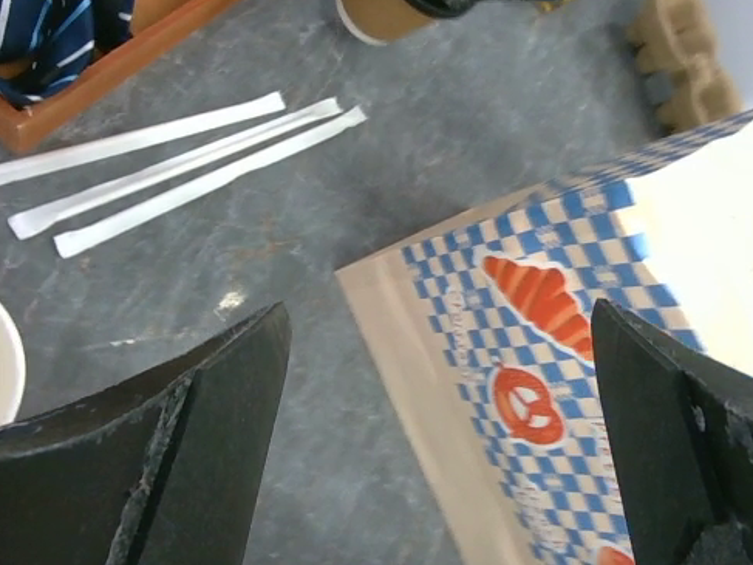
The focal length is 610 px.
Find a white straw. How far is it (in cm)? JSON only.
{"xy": [70, 243], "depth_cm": 36.4}
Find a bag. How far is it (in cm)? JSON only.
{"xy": [702, 229], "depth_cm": 26.9}
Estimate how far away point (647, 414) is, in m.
0.108
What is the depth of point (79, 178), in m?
0.374
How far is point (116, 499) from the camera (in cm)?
7.2
